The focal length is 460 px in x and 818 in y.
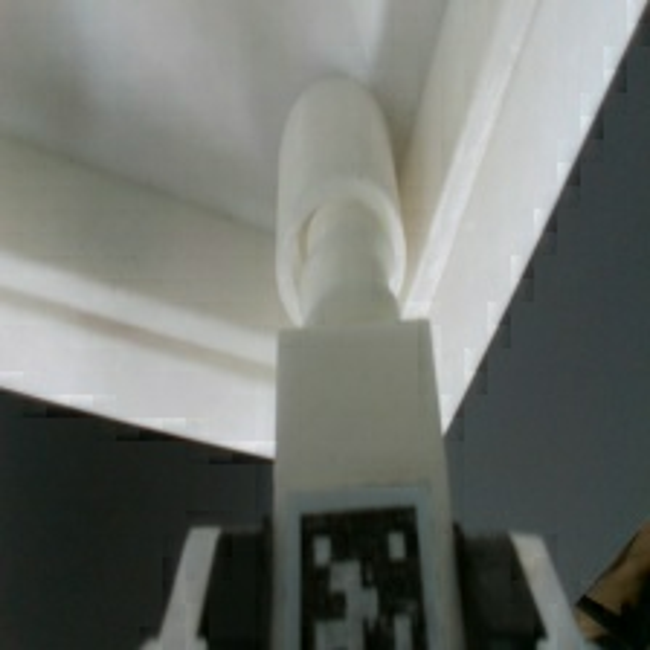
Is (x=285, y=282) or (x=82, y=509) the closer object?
(x=285, y=282)

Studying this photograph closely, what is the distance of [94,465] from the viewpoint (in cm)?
19.4

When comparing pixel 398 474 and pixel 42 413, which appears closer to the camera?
pixel 398 474

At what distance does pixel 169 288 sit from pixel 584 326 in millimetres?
147

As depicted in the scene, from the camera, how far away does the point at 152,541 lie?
0.22 meters

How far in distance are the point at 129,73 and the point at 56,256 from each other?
3.2 centimetres

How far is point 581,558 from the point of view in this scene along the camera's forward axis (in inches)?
9.67

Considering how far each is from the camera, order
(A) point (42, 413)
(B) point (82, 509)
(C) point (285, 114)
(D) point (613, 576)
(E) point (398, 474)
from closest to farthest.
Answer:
(E) point (398, 474) < (C) point (285, 114) < (A) point (42, 413) < (B) point (82, 509) < (D) point (613, 576)

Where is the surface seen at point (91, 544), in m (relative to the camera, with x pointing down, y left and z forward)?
(0.060, 0.114, 0.220)

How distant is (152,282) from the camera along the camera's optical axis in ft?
0.40

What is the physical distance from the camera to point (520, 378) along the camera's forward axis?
18.3cm

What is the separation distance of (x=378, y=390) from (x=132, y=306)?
0.07m

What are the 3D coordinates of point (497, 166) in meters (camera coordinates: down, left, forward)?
(-0.020, -0.039, 0.107)

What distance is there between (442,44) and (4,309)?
119 millimetres

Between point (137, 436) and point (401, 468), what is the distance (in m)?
0.14

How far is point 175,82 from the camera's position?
0.12 m

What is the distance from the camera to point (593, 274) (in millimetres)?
162

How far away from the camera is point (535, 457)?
20.5 cm

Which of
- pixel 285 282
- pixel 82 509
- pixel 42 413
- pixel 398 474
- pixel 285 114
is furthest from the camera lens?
pixel 82 509

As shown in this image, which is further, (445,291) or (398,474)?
(445,291)

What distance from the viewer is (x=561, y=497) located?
8.66 inches

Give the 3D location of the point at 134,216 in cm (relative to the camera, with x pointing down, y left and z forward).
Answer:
(-1.6, 5.5, 12.9)

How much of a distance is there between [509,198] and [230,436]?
0.289 ft
